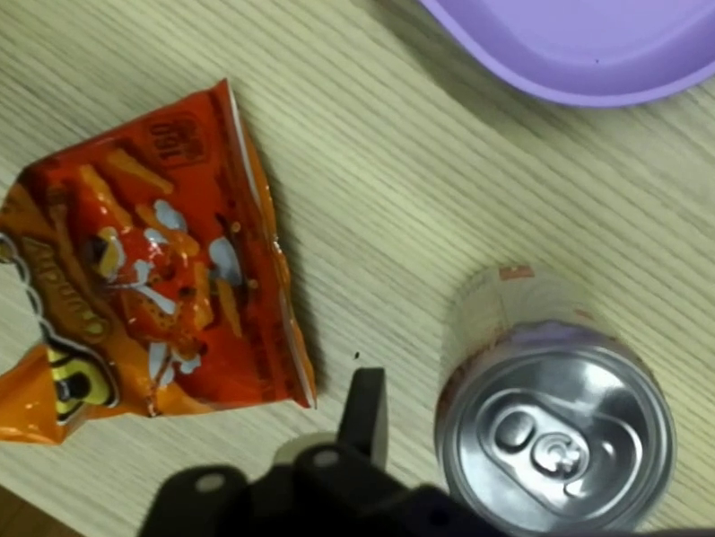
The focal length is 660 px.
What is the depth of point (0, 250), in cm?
18.2
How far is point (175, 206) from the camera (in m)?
0.209
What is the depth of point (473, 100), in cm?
23.3
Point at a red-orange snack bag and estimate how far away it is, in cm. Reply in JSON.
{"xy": [157, 278], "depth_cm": 20.7}
